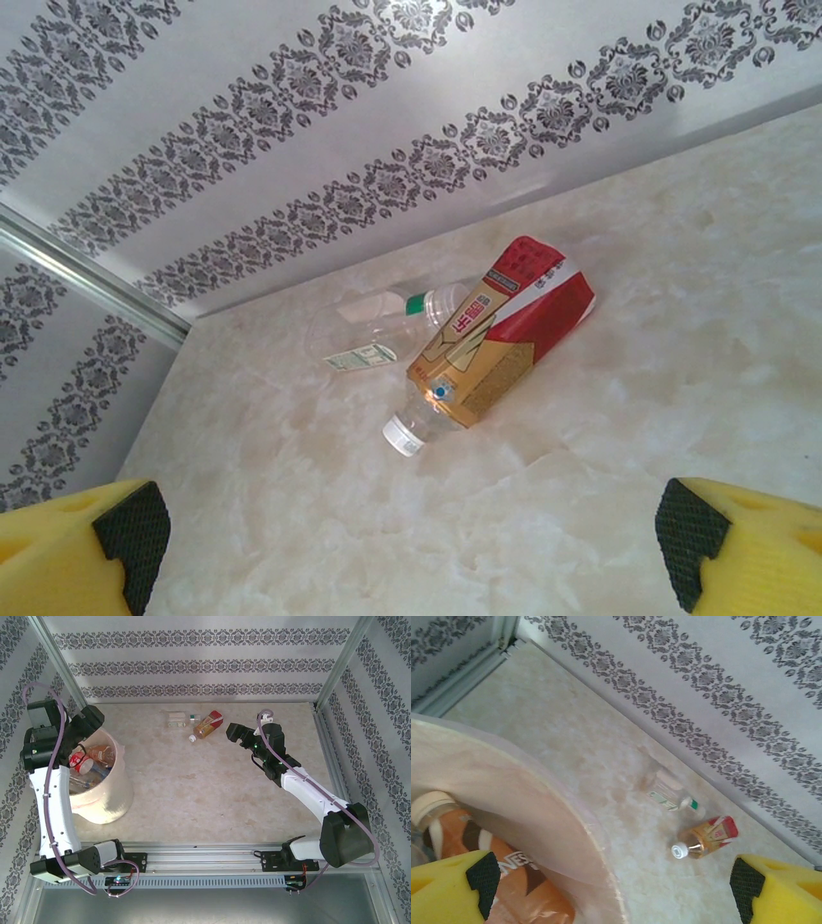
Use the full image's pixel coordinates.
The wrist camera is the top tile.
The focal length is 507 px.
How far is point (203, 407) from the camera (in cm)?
65.0
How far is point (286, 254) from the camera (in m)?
0.66
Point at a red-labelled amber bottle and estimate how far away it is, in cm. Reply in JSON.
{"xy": [495, 347], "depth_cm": 34.4}
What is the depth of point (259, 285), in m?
0.72
